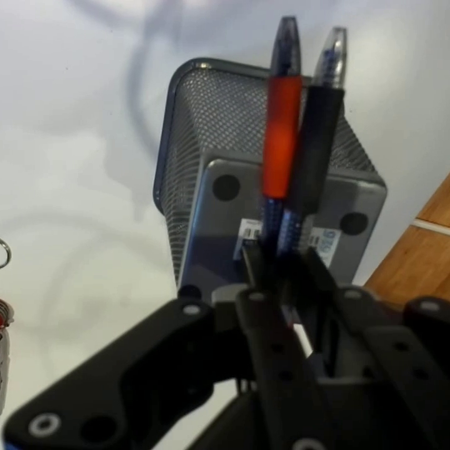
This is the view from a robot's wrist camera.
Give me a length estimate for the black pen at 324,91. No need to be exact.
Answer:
about 7 cm
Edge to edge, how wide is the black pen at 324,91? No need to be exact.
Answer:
about 1 cm
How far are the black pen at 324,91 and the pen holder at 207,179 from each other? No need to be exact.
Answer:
about 5 cm
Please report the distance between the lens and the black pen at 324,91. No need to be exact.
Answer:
about 14 cm
